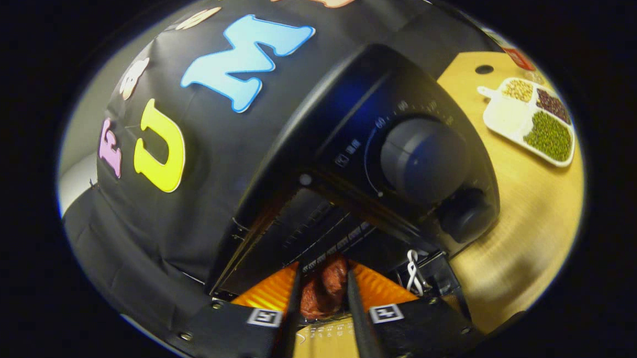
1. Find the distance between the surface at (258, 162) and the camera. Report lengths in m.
Roughly 0.419 m
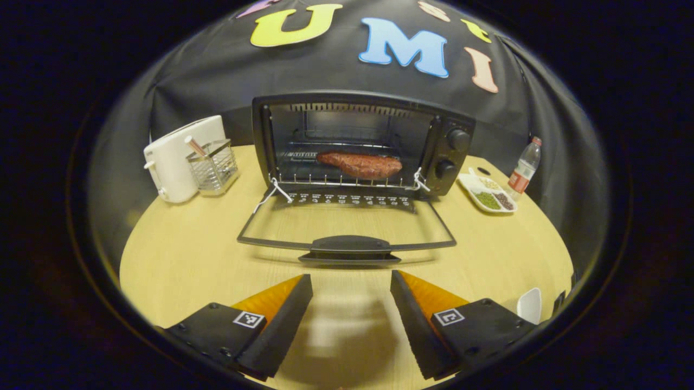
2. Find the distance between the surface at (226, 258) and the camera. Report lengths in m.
Roughly 0.207 m
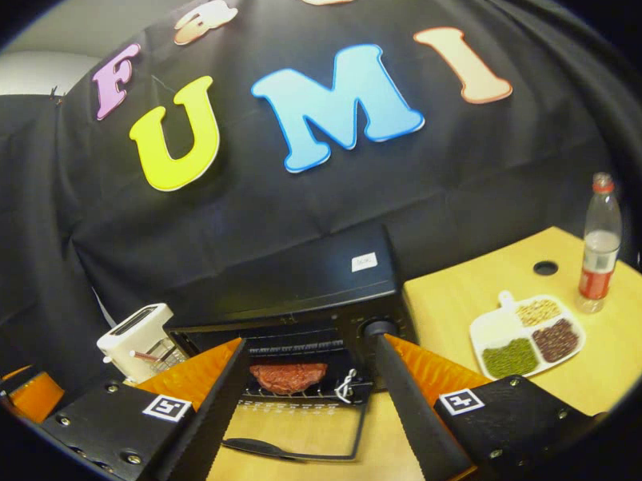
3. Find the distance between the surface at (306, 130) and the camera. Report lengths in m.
Roughly 0.520 m
